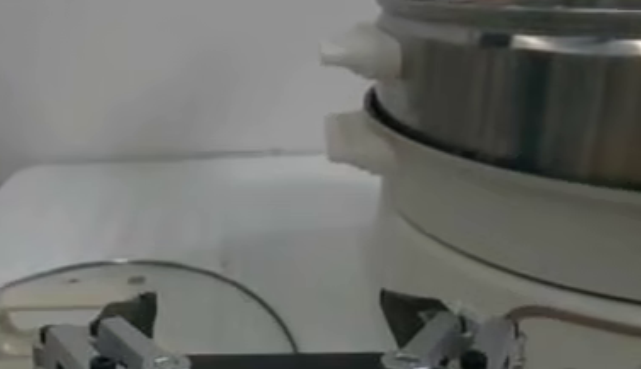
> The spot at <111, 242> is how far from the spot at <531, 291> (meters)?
0.363 meters
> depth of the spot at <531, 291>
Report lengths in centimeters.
29.3 centimeters
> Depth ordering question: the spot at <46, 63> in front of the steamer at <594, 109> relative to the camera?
no
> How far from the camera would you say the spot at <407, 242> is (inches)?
13.8 inches
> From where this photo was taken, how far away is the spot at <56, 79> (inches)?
25.5 inches
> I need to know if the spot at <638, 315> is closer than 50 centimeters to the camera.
yes
